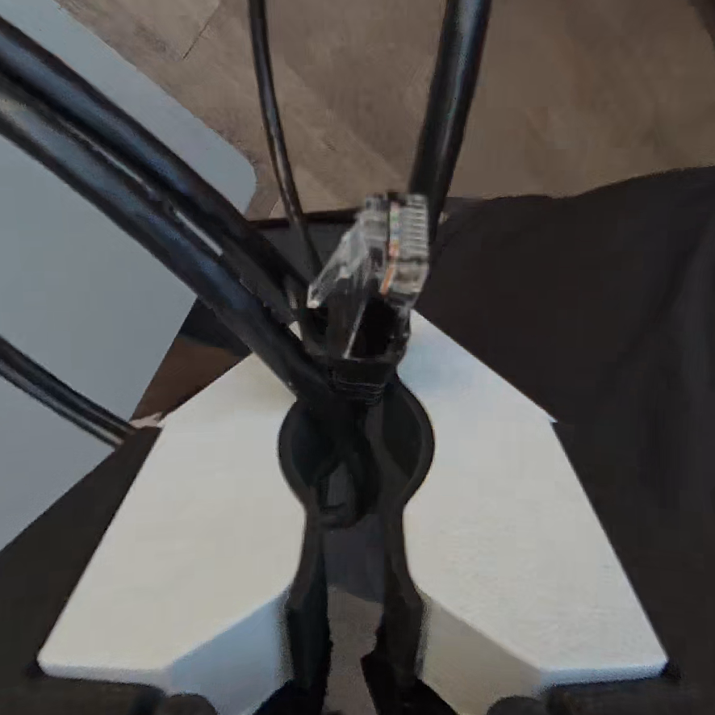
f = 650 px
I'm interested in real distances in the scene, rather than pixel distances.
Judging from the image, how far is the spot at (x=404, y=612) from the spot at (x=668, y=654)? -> ~2.7 cm.
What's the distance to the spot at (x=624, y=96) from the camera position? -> ~221.9 cm.
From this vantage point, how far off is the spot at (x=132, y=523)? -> ~8.1 cm.
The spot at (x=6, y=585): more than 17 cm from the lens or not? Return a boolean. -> False
